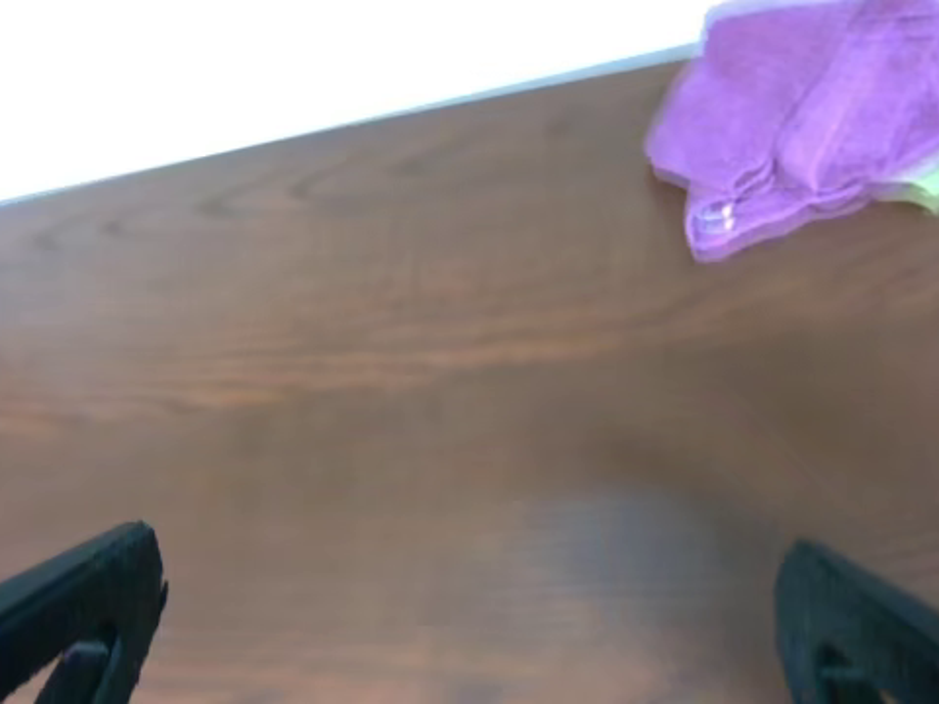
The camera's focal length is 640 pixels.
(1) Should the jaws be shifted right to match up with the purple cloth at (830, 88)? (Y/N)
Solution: Y
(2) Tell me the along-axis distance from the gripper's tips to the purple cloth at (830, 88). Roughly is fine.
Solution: about 0.38 metres
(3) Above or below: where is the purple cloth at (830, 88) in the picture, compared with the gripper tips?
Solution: above
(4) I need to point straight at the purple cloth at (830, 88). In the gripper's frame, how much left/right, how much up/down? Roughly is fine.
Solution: right by 0.24 metres, then up by 0.06 metres
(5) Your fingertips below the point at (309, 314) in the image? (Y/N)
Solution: Y
